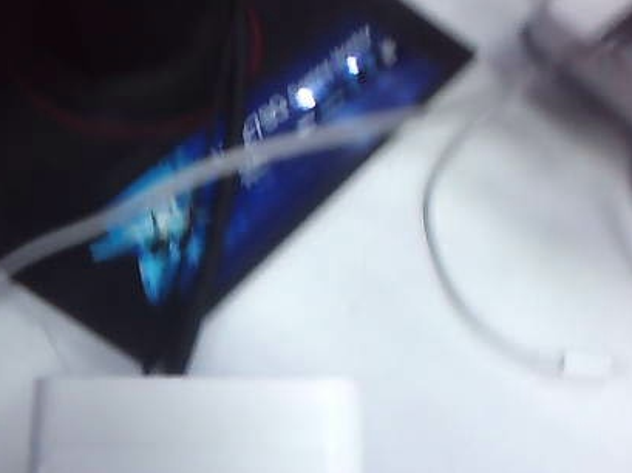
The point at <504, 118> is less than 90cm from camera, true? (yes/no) Yes.
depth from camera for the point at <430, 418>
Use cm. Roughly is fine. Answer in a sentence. The z-distance from the camera to the point at <430, 418> is 27cm.
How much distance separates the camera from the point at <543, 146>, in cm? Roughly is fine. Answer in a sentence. The camera sees the point at <543, 146> at a depth of 36cm.
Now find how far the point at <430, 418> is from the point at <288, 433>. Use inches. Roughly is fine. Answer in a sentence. The vector from the point at <288, 433> to the point at <430, 418> has a length of 8in.
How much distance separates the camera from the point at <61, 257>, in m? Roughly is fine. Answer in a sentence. The camera is separated from the point at <61, 257> by 0.28m.
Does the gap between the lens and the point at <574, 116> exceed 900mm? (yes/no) No.
